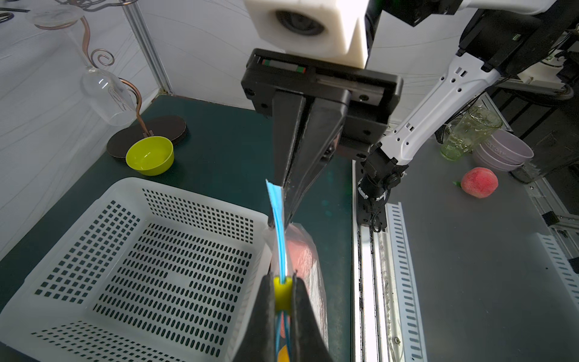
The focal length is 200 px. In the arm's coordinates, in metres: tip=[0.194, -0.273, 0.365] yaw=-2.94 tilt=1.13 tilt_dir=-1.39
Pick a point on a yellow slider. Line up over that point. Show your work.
Yellow slider: at (281, 295)
Where the gripper would land: (278, 329)
Error right in the image ≈ -0.003 m
Error up in the image ≈ -0.003 m
Image right, in the arm's axes = (cos(yaw), sin(yaw)) = (cos(-2.94), sin(-2.94)) = (-0.980, -0.200)
Image up, in the arm's axes = (-sin(yaw), cos(yaw)) = (0.200, -0.980)
Move = error right × image right + error up × image up = -0.003 × (-0.980, -0.200) + (-0.003) × (0.200, -0.980) = (0.002, 0.004) m
Goal = tip + move = (0.194, -0.273) + (0.002, 0.004) = (0.196, -0.269) m
Distance to move = √(0.002² + 0.004²) = 0.004 m
Already lined up (within 0.02 m)? 0.004 < 0.02, so yes
